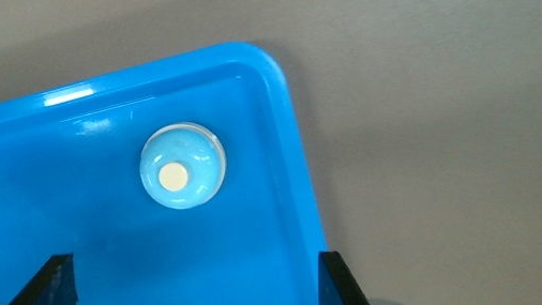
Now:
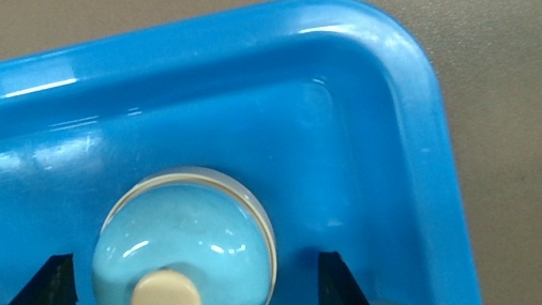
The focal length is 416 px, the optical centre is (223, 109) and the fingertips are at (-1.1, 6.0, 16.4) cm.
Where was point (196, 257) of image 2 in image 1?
[185, 157]
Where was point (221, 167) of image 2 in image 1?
[195, 121]
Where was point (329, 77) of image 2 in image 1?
[241, 76]
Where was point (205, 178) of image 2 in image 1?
[188, 126]
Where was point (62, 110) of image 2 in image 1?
[118, 98]
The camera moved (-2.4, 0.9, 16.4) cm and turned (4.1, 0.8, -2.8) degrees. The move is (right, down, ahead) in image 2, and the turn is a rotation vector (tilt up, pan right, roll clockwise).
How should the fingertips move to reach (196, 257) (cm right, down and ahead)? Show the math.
Same point in image 1: (185, 157)
Lens distortion: small
Corrected for the turn = (185, 157) rotated by (-4.1, -0.8, 2.8) degrees = (176, 185)
Parallax in y = 185 − 257 = -72 px
Pixels from centre = 185 − 109 = 76 px
Depth = (focal length × move down − pixels from centre × move ahead) ÷ parallax = (416 × 0.9 − 76 × 16.4) ÷ (-72) = (374.4 − 1246.4) ÷ (-72) = -872 ÷ (-72) = 12.1 cm
Right of the camera = (x − centre x) × depth ÷ focal length = (196 − 223) × 12.1 ÷ 416 = -0.8 cm
Down from the camera = (y − centre y) × depth ÷ focal length = (257 − 109) × 12.1 ÷ 416 = 4.3 cm
From the fingertips = (right, down, depth) − fingertips = (-0.8, 4.3, 12.1) − (-1.1, 6.0, 16.4) = (0.3, -1.7, -4.3) cm
Between the fingers? no
